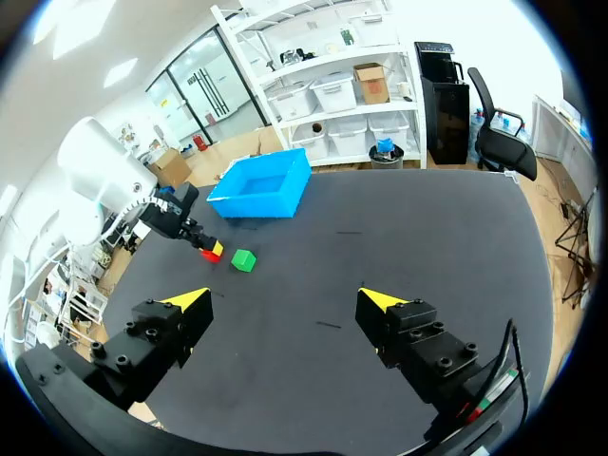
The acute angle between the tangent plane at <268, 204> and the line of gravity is 2 deg.
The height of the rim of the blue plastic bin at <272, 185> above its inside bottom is 7 centimetres.
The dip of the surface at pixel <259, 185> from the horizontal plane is 3 deg.
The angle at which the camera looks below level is 45 deg.
